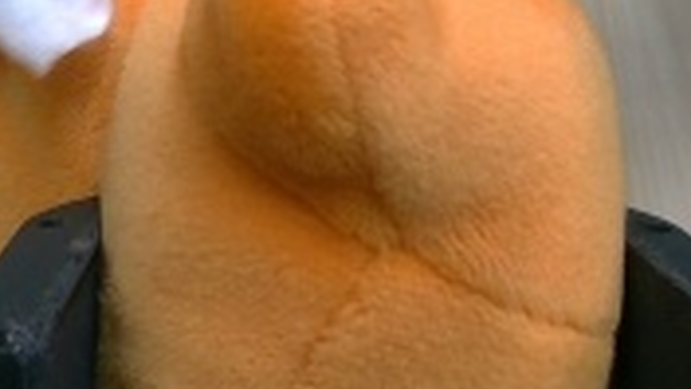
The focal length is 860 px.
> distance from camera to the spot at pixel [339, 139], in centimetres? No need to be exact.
Approx. 7 centimetres
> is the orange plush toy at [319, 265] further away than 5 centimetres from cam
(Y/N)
Y
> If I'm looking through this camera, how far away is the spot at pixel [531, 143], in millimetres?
Approx. 76 millimetres
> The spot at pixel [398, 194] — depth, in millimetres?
Approx. 73 millimetres
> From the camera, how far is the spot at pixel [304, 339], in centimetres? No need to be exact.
Approx. 7 centimetres
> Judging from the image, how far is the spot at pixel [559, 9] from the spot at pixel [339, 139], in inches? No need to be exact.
Approx. 1 inch
